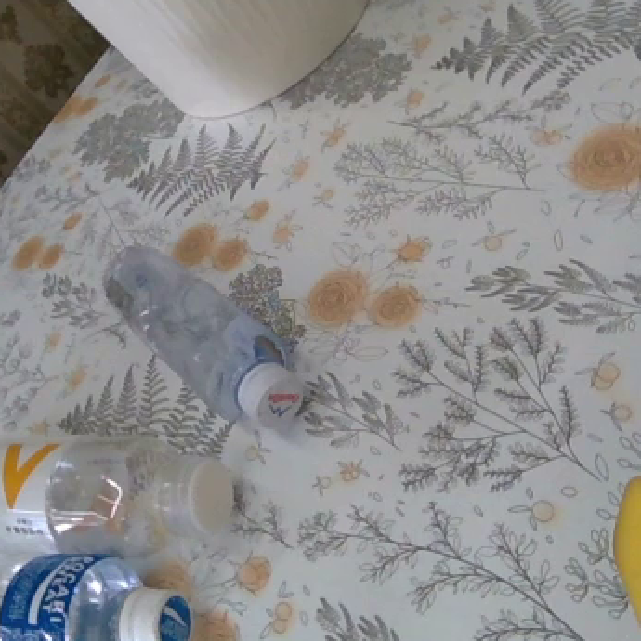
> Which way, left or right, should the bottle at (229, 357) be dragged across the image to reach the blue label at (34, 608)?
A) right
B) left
B
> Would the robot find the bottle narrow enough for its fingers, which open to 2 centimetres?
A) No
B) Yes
A
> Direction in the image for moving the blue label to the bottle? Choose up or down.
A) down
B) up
B
